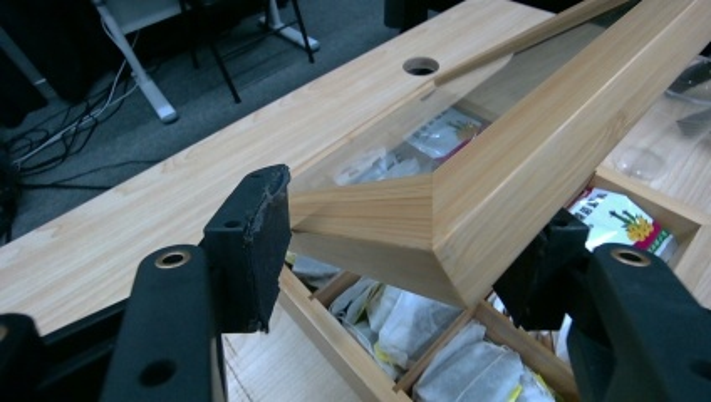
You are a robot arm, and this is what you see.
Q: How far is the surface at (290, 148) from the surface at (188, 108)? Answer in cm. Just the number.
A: 147.2
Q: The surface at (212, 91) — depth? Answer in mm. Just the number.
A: 1734
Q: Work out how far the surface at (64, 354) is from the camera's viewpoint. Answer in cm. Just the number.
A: 6.7
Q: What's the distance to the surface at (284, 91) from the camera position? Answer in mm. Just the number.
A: 1680
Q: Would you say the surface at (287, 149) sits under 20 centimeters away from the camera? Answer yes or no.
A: no
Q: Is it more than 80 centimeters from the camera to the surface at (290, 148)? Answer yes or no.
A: no
